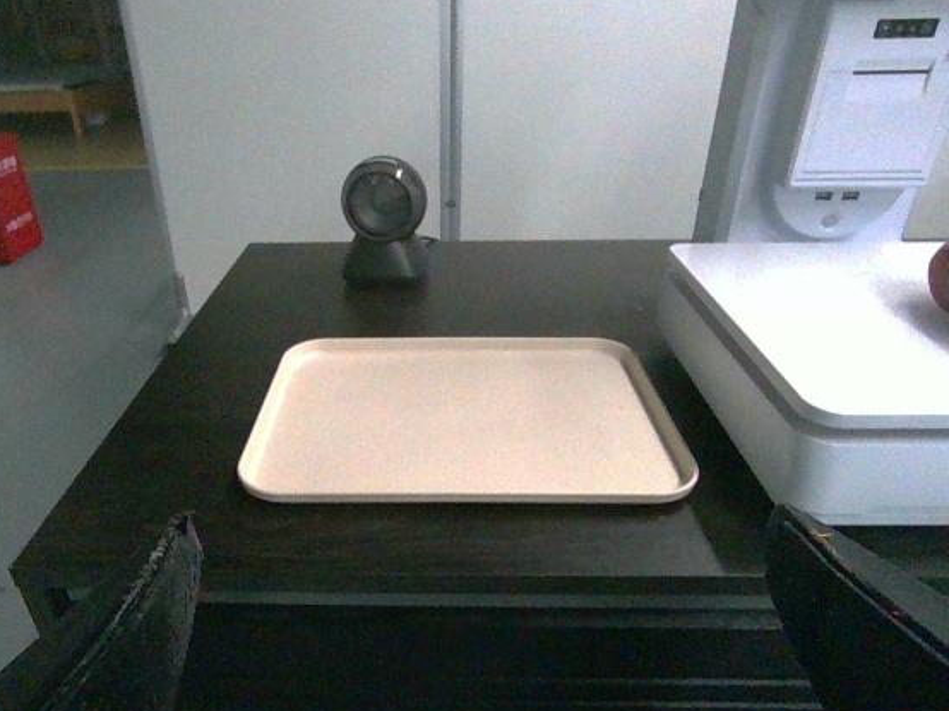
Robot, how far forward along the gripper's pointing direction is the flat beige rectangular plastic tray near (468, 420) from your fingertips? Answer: 36.5 centimeters.
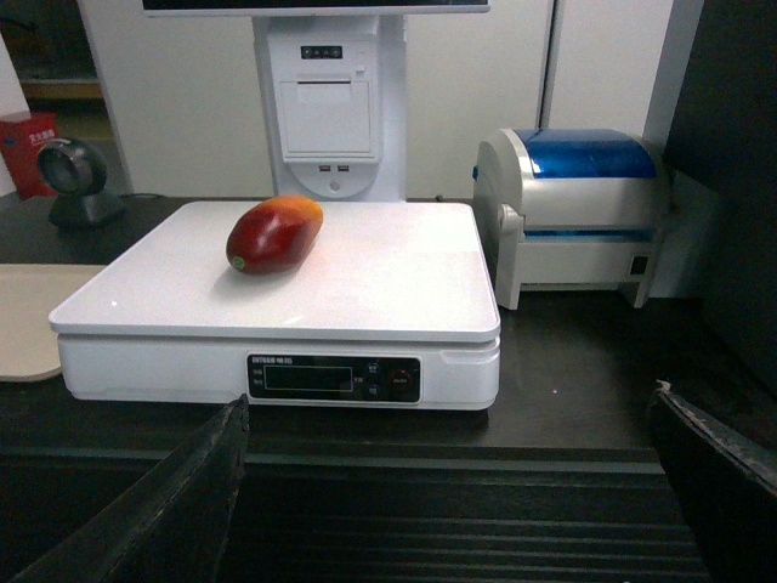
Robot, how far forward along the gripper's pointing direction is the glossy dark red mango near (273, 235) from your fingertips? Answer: 30.3 centimeters.
